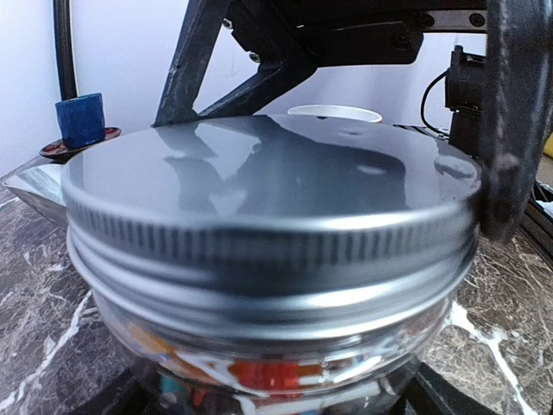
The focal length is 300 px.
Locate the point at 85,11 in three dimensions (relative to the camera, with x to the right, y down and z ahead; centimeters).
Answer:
(-42.0, -44.9, 48.0)

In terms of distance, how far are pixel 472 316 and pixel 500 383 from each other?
47 millimetres

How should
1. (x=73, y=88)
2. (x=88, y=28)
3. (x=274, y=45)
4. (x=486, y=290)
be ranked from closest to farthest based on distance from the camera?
1. (x=274, y=45)
2. (x=486, y=290)
3. (x=88, y=28)
4. (x=73, y=88)

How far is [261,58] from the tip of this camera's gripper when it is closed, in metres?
0.122

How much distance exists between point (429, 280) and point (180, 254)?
0.122 ft

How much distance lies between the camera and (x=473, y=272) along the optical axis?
0.546 ft

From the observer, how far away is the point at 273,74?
0.112 meters

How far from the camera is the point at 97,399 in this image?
0.182ft

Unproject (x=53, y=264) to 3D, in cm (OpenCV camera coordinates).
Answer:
(-16.2, 4.1, 17.9)

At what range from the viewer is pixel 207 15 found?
8.4 cm

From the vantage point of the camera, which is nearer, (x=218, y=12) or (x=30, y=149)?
(x=218, y=12)

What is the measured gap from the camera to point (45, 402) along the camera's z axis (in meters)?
0.089

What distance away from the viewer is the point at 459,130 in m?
0.336

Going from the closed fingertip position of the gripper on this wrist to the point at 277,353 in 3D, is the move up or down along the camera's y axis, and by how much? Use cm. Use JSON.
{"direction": "up", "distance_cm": 3.2}

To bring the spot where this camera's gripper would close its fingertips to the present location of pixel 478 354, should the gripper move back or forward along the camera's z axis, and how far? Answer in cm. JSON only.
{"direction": "forward", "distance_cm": 2.0}

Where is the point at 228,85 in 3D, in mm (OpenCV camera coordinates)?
(-80, -242, 543)

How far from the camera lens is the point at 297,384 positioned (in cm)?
4.6

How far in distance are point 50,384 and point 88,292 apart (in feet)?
0.222

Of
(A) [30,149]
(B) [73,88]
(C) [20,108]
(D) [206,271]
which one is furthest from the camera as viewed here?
(B) [73,88]

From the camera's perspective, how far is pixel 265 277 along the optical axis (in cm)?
3.7

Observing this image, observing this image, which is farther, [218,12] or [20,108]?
[20,108]

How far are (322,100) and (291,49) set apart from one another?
1.557 ft

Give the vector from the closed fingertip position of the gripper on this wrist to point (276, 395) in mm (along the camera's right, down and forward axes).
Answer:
(-1, -20, -45)

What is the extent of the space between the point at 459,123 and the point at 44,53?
0.794 meters

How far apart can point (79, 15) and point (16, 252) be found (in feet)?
1.993

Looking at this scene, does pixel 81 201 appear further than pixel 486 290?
No

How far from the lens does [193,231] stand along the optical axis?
0.035 m
